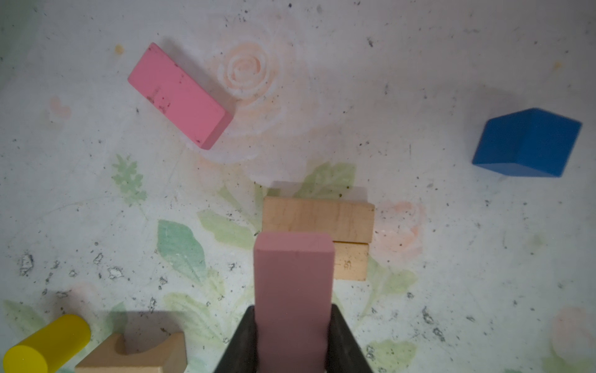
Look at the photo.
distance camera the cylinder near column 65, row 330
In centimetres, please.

About 15.4 centimetres

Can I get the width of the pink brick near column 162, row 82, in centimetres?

About 2.8 centimetres

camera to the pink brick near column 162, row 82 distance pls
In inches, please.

About 5.2 inches

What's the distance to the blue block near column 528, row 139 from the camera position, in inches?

About 4.6 inches

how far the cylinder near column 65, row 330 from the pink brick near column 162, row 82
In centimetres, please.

About 18.3 centimetres

